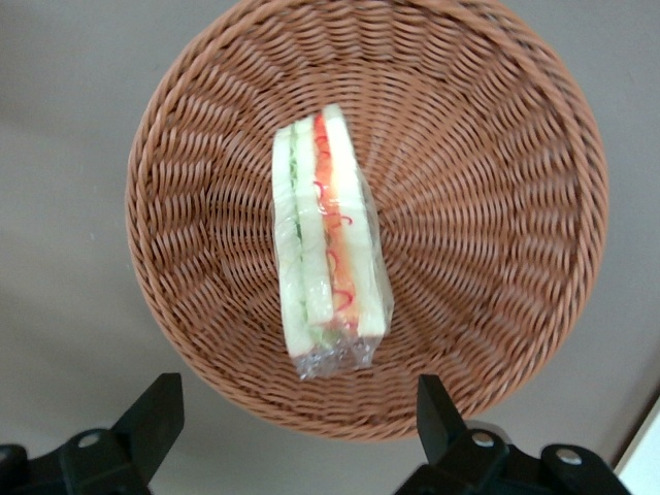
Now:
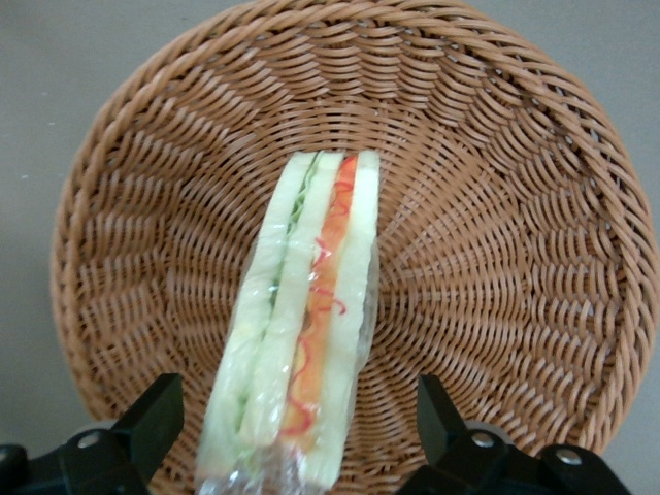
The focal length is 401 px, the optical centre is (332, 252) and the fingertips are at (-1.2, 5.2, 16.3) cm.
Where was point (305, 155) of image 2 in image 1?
[284, 129]
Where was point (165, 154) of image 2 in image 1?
[184, 172]
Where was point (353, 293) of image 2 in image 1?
[353, 207]
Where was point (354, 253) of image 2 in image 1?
[344, 180]
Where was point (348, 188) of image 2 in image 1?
[324, 138]
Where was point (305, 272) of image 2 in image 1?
[314, 206]
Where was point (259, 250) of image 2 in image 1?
[277, 206]
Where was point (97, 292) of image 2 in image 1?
[178, 293]
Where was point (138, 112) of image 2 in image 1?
[155, 148]
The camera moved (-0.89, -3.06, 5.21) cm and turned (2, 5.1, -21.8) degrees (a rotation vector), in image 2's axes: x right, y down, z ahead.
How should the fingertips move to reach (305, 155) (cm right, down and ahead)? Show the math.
In image 1: (284, 129)
Lens distortion: small
With the camera's turn undone = (284, 129) rotated by (-2, -5.1, 21.8) degrees = (296, 127)
Disparity in y = 127 − 155 = -28 px
Pixels from centre = 127 − 252 = -125 px
Depth = (focal length × move down − pixels from centre × move ahead) / disparity = (401 × (-3.06) − (-125) × 5.21) / (-28) = (-1227.06 − (-651.25)) / (-28) = -575.81 / (-28) = 20.6 cm
Right of the camera = (x − centre x) × depth / focal length = (305 − 332) × 20.6 / 401 = -1.4 cm
Down from the camera = (y − centre y) × depth / focal length = (155 − 252) × 20.6 / 401 = -5.0 cm
From the fingertips = (right, down, depth) − fingertips = (-1.4, -5.0, 20.6) − (-1.2, 5.2, 16.3) = (-0.2, -10.2, 4.3) cm
If I closed now, would that point be between the fingertips? no
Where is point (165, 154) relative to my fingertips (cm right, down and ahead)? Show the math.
In image 1: (184, 172)
Lens distortion: small
With the camera's turn undone = (184, 172) rotated by (-2, -5.1, 21.8) degrees = (184, 127)
Disparity in y = 127 − 154 = -27 px
Pixels from centre = 127 − 252 = -125 px
Depth = (focal length × move down − pixels from centre × move ahead) / disparity = (401 × (-3.06) − (-125) × 5.21) / (-27) = (-1227.06 − (-651.25)) / (-27) = -575.81 / (-27) = 21.3 cm
Right of the camera = (x − centre x) × depth / focal length = (165 − 332) × 21.3 / 401 = -8.9 cm
Down from the camera = (y − centre y) × depth / focal length = (154 − 252) × 21.3 / 401 = -5.2 cm
From the fingertips = (right, down, depth) − fingertips = (-8.9, -5.2, 21.3) − (-1.2, 5.2, 16.3) = (-7.7, -10.4, 5.0) cm
If I closed now, would that point be between the fingertips? no
